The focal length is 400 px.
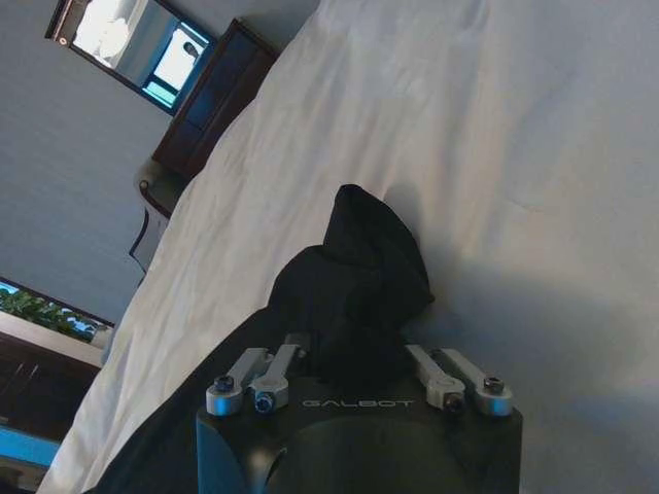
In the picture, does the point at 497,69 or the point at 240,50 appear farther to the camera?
the point at 240,50

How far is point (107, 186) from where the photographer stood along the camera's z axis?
139.28 inches

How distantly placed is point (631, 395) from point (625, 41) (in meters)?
0.147

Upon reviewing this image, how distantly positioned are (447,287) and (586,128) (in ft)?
0.296

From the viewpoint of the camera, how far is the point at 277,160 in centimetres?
54.4

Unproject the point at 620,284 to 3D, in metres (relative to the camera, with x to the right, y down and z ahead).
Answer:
(0.097, 0.011, 0.131)

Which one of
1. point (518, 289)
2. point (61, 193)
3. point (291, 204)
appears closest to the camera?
point (518, 289)

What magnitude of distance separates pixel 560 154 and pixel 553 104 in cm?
3.1

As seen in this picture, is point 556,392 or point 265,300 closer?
point 556,392

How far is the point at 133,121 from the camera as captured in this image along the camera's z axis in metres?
3.284

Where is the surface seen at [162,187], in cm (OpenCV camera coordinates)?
(-122.2, -46.8, 302.2)

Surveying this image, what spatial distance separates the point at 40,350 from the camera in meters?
4.387

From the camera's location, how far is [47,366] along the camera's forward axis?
14.235 ft

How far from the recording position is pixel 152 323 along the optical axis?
71.6cm

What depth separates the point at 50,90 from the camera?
3.089m

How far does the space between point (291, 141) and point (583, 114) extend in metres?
0.402

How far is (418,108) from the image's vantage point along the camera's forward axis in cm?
29.4

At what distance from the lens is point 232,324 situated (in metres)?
0.378

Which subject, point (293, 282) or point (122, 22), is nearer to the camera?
point (293, 282)

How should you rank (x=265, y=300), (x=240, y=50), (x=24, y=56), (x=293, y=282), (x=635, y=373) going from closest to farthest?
(x=635, y=373) → (x=293, y=282) → (x=265, y=300) → (x=240, y=50) → (x=24, y=56)

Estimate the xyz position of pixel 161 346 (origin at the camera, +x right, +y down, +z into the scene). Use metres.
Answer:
(-0.234, 0.138, 0.576)

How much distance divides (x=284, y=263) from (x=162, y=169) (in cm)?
297.9

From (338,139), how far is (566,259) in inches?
12.58
